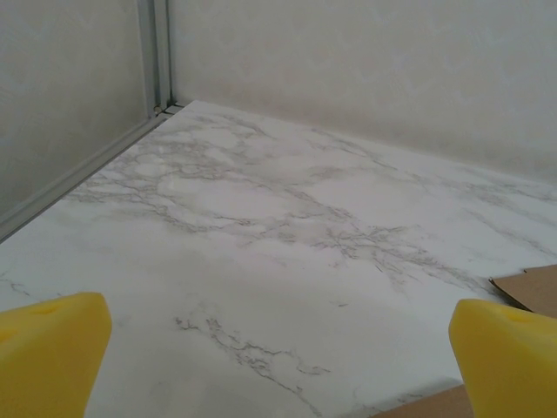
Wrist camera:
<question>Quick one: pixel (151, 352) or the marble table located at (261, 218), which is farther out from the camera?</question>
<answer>The marble table located at (261, 218) is farther.</answer>
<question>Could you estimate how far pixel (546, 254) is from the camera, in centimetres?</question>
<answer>31 centimetres or so.</answer>
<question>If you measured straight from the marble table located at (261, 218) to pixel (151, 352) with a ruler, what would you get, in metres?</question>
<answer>About 0.14 metres.</answer>
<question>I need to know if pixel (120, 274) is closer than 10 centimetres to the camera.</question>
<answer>no</answer>
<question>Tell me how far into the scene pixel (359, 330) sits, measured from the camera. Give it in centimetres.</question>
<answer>I'd say 22 centimetres.</answer>
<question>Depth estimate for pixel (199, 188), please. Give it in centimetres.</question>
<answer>32 centimetres, roughly.</answer>
